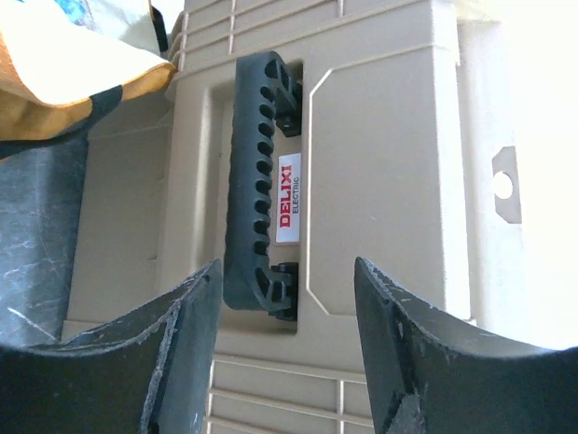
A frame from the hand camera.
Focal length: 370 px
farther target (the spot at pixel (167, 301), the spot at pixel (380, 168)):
the spot at pixel (380, 168)
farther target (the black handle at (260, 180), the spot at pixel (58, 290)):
the spot at pixel (58, 290)
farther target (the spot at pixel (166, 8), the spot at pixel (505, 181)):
the spot at pixel (166, 8)
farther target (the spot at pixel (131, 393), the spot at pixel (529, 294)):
the spot at pixel (529, 294)
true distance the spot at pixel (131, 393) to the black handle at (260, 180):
12.9 cm
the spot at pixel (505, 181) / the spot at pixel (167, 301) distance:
18.8 cm
